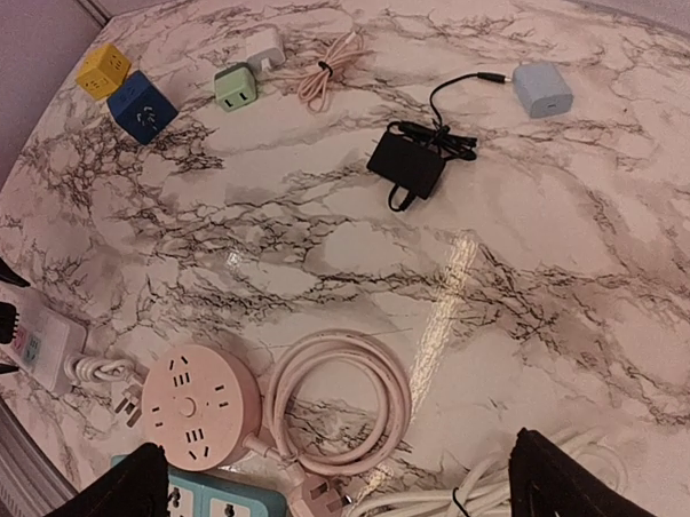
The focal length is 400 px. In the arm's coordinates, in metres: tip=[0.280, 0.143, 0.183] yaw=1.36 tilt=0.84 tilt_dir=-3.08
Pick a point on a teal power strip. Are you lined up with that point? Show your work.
Teal power strip: pixel (216, 511)
Spot straight below the gripper: (406, 428)
Gap right in the picture ≈ -0.135 m
Gap up in the picture ≈ -0.066 m
Picture right, in the arm's axes = (cos(yaw), sin(yaw)) = (cos(1.36), sin(1.36)) = (0.209, 0.978)
Picture up, in the arm's axes = (-sin(yaw), cos(yaw)) = (-0.978, 0.209)
Move = gap right × picture right + gap up × picture up = -0.135 × (0.209, 0.978) + (-0.066) × (-0.978, 0.209) = (0.036, -0.146) m
New position = tip + move = (0.280, 0.143) + (0.036, -0.146) = (0.316, -0.003) m
Length of the move = √(0.036² + (-0.146)²) = 0.150 m
Lined up (within 0.02 m)? 0.150 ≥ 0.02, so no
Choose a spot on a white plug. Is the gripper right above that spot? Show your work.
White plug: pixel (264, 48)
Spot straight below the gripper: (406, 428)
Gap right in the picture ≈ -0.117 m
Gap up in the picture ≈ 0.377 m
Picture right, in the arm's axes = (cos(yaw), sin(yaw)) = (cos(1.36), sin(1.36)) = (0.209, 0.978)
Picture up, in the arm's axes = (-sin(yaw), cos(yaw)) = (-0.978, 0.209)
Move = gap right × picture right + gap up × picture up = -0.117 × (0.209, 0.978) + 0.377 × (-0.978, 0.209) = (-0.393, -0.036) m
New position = tip + move = (0.280, 0.143) + (-0.393, -0.036) = (-0.113, 0.107) m
Length of the move = √((-0.393)² + (-0.036)²) = 0.395 m
Lined up (within 0.02 m)? 0.395 ≥ 0.02, so no
